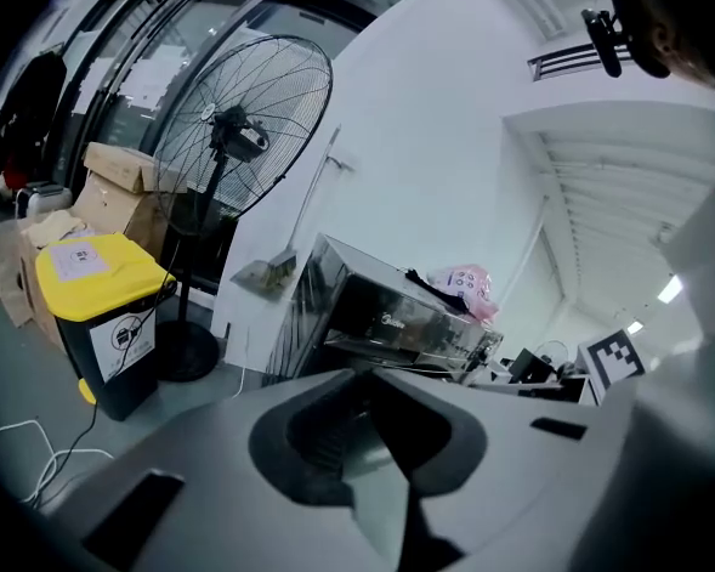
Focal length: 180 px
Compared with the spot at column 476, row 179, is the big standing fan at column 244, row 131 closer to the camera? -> yes
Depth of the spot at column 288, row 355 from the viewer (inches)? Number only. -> 17
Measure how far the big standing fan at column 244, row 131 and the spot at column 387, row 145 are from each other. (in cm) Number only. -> 72
